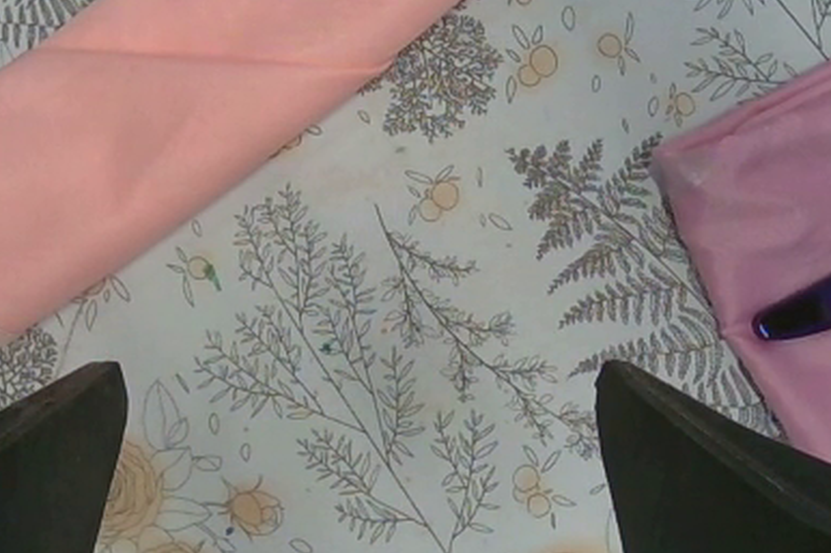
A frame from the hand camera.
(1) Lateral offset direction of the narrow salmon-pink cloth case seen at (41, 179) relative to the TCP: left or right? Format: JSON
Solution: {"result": "left"}
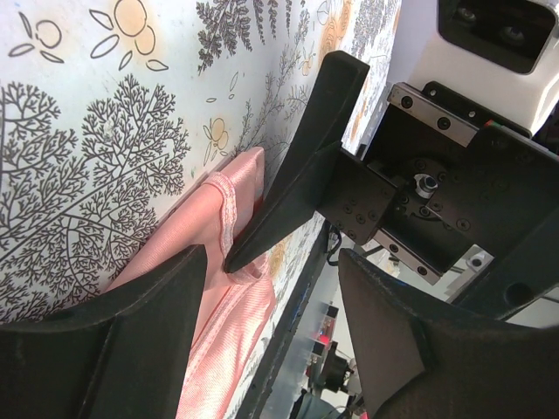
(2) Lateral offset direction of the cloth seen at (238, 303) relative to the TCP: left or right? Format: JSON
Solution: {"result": "left"}
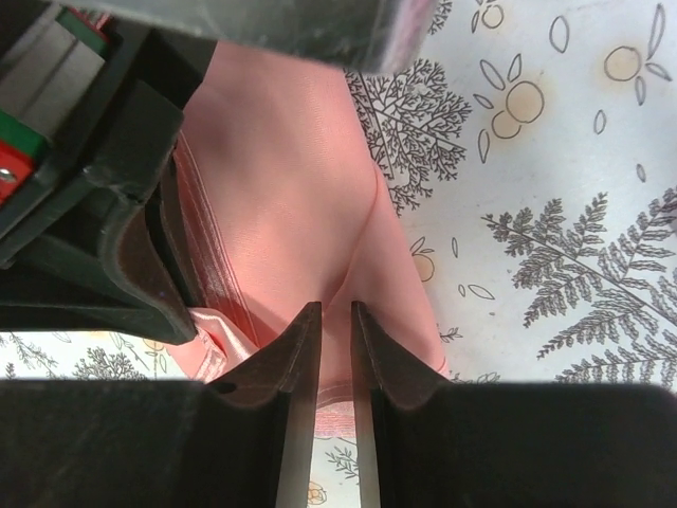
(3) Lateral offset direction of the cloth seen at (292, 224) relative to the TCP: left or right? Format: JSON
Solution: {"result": "left"}
